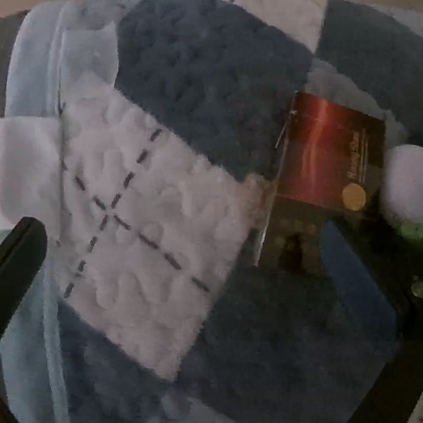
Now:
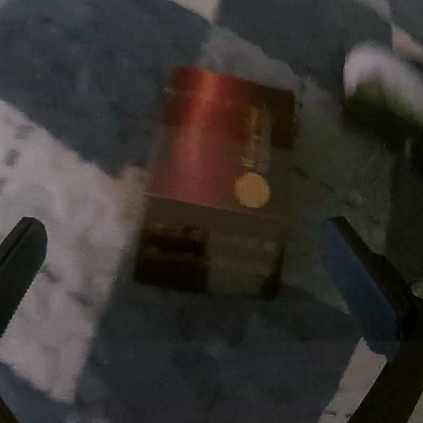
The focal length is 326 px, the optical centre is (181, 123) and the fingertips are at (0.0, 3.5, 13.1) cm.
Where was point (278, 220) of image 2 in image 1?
[373, 222]
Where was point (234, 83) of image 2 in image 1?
[341, 109]
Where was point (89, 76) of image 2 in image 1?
[215, 91]
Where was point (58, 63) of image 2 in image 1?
[186, 77]
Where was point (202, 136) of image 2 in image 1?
[317, 151]
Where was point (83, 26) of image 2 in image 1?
[206, 45]
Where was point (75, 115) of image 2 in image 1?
[204, 125]
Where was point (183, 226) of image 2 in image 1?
[300, 223]
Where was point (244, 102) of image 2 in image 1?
[349, 126]
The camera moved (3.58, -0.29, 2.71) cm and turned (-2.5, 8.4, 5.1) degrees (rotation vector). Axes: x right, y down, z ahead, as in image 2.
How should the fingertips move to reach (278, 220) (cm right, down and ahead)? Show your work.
Same point in image 1: (373, 222)
Lens distortion: too large to triangulate
Depth: about 11.5 cm
Right of the camera: about 3.7 cm
Down from the camera: about 3.6 cm
Offset = (right, down, depth) - fingertips = (3.7, 3.6, 11.5) - (0.0, 3.5, 13.1) = (3.7, 0.1, -1.6) cm
Between the fingers? maybe
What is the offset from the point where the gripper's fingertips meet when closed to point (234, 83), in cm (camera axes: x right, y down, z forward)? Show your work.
Same point in image 1: (341, 109)
Lens distortion: too large to triangulate
Depth: about 13.5 cm
Right of the camera = (x - centre x) * depth / focal length = (234 - 181) * 13.5 / 326 = 2.2 cm
Down from the camera = (y - centre y) * depth / focal length = (83 - 123) * 13.5 / 326 = -1.7 cm
Offset = (right, down, depth) - fingertips = (2.2, -1.7, 13.5) - (0.0, 3.5, 13.1) = (2.2, -5.2, 0.4) cm
Between the fingers? no
